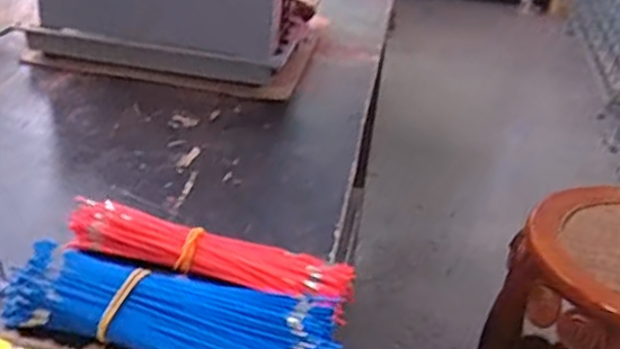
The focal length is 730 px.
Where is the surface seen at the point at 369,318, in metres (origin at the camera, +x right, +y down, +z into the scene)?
(0.108, 0.263, 1.345)

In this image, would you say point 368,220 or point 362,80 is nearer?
point 362,80

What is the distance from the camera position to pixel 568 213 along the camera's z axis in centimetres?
104.4

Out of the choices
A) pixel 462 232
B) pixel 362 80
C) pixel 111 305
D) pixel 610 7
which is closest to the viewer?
pixel 111 305

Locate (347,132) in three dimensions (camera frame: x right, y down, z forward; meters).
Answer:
(0.042, -0.047, 0.822)

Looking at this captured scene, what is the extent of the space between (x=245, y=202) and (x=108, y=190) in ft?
0.434

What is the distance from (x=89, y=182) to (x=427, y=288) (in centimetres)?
86.2

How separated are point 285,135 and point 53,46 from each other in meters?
0.334

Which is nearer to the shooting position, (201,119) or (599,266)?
(201,119)

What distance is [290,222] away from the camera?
0.700m

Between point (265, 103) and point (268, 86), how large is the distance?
2.6 cm

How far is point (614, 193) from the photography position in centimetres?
110.3

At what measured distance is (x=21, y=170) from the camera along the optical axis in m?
0.713

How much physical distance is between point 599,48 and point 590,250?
4.053ft

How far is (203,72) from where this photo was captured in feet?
2.906

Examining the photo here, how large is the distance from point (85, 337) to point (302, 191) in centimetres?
27.8

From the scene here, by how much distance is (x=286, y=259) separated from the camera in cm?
59.5

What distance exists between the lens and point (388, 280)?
4.670 ft

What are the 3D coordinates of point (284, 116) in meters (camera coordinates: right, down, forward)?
(-0.029, -0.067, 0.846)

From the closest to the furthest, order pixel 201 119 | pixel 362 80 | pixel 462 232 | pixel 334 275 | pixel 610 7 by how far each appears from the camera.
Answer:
pixel 334 275 < pixel 201 119 < pixel 362 80 < pixel 462 232 < pixel 610 7

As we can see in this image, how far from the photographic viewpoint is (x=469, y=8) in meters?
2.643

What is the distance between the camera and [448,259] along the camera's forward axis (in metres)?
1.483

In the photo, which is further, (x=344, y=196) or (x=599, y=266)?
(x=599, y=266)
